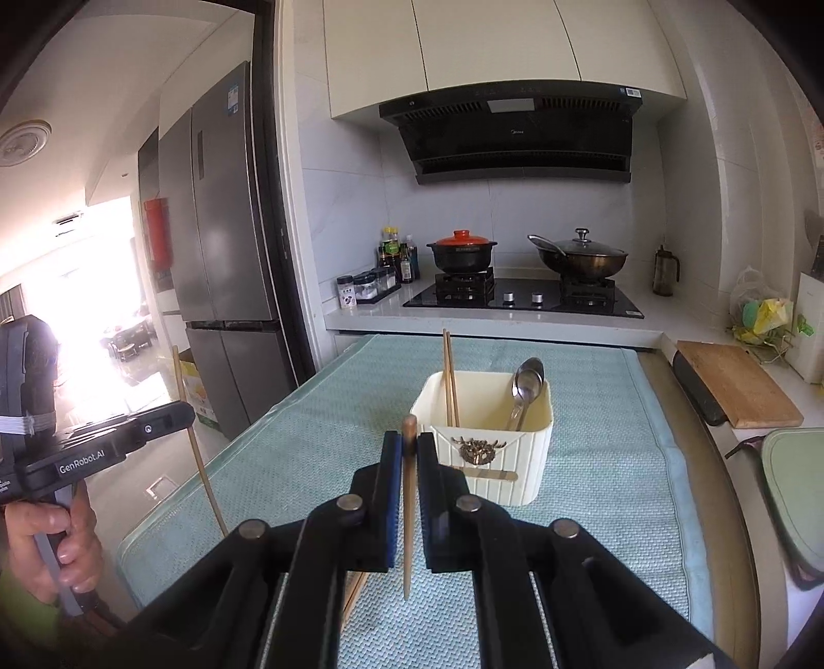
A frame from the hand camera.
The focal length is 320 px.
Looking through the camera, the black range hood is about 79 cm away.
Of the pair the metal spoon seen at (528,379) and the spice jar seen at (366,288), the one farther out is the spice jar.
